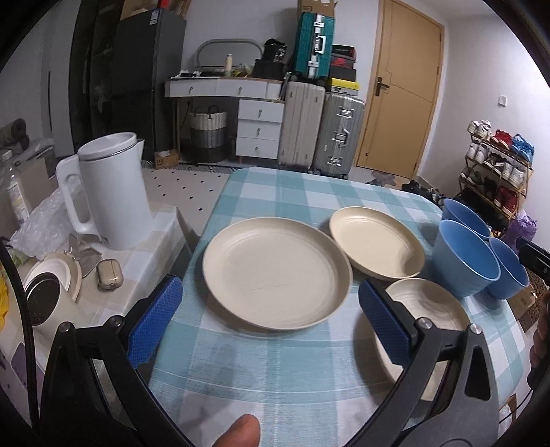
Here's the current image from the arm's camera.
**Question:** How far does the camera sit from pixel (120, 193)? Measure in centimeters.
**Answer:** Approximately 38.2cm.

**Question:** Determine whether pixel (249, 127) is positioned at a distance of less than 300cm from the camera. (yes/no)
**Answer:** yes

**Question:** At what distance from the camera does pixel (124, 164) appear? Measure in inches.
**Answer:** It's about 14.4in away.

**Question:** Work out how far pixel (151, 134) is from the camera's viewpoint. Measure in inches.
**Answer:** Depth: 71.4in.

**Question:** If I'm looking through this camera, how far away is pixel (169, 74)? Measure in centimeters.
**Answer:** About 165.3cm.

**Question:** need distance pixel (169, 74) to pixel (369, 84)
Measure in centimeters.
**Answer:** 229.8cm

